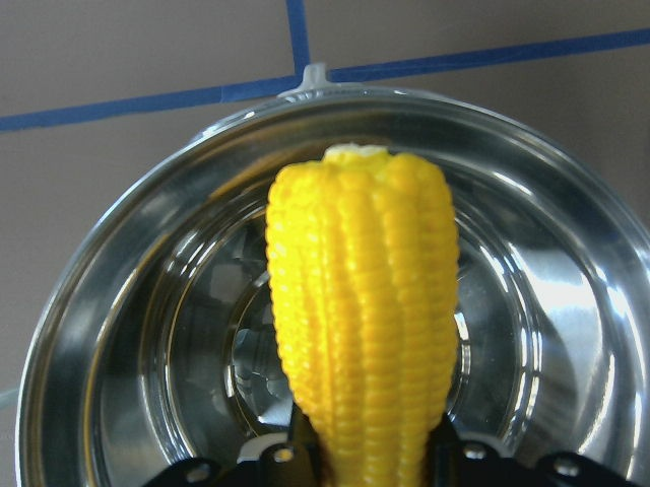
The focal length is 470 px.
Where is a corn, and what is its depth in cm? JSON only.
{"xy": [362, 233], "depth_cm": 11.7}
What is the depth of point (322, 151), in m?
0.167
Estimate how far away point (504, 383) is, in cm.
24.6
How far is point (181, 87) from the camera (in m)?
0.275
